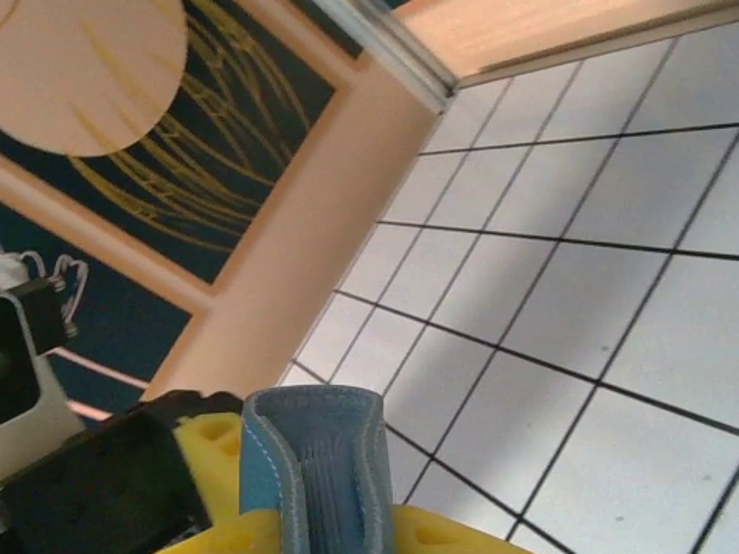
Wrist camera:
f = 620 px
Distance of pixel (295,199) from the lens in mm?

809 millimetres

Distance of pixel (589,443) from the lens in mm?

383 millimetres

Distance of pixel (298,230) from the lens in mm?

814 millimetres

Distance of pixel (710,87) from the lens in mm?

476 millimetres

